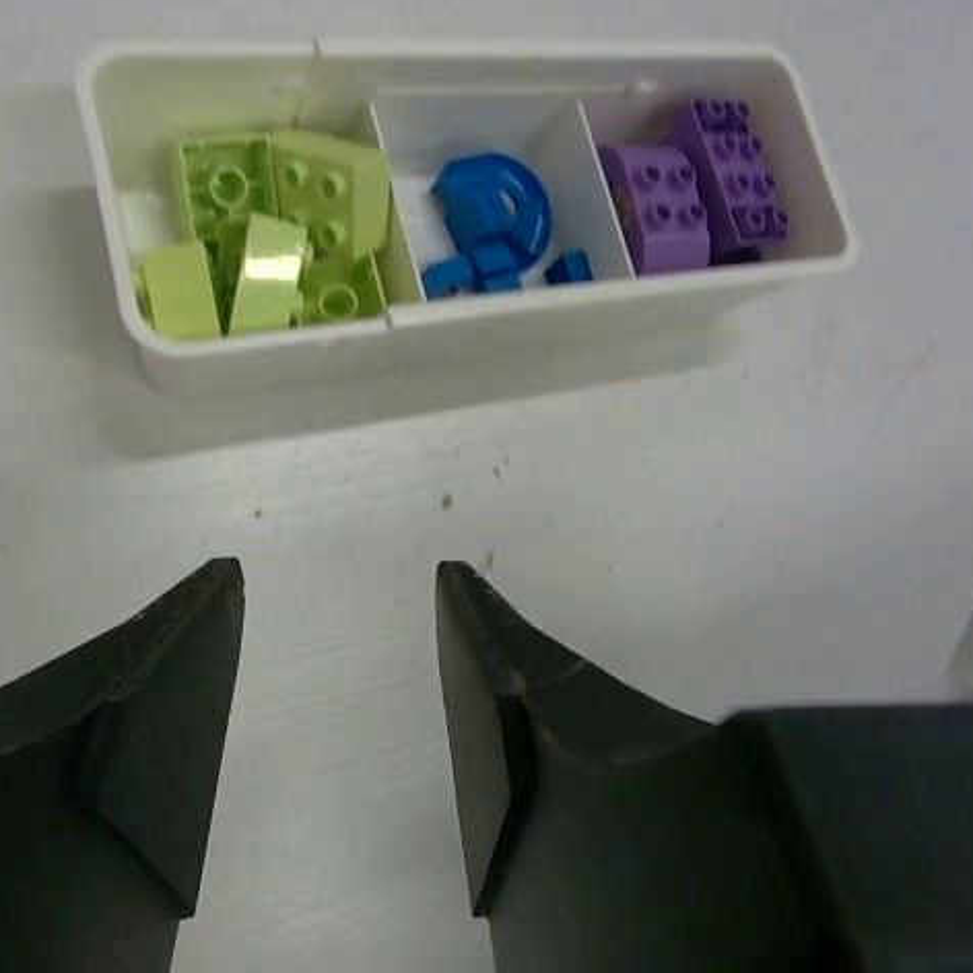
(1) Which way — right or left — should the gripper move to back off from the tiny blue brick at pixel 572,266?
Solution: left
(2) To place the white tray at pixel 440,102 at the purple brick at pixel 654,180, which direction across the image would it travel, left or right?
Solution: right
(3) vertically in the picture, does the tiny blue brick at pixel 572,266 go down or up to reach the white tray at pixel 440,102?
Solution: up
